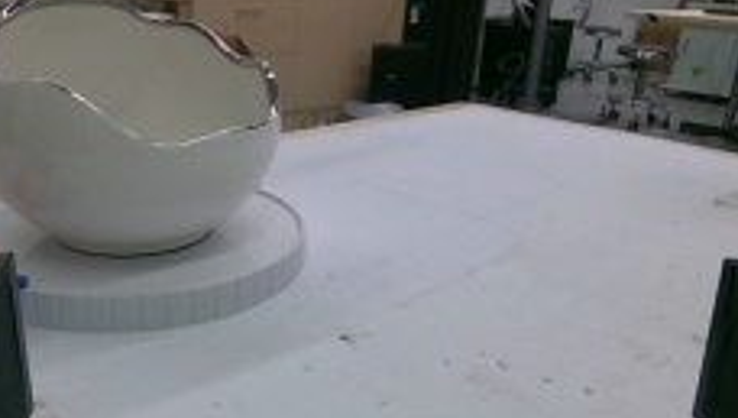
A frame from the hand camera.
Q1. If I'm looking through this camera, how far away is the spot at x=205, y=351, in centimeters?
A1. 25.1 centimeters.

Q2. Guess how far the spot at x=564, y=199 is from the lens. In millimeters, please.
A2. 482 millimeters.

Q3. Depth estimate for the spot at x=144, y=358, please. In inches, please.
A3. 9.5 inches.

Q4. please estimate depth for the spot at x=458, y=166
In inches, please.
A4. 21.3 inches.

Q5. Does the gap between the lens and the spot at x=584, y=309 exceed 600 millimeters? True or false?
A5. False.

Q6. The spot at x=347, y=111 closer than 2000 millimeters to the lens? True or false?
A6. False.

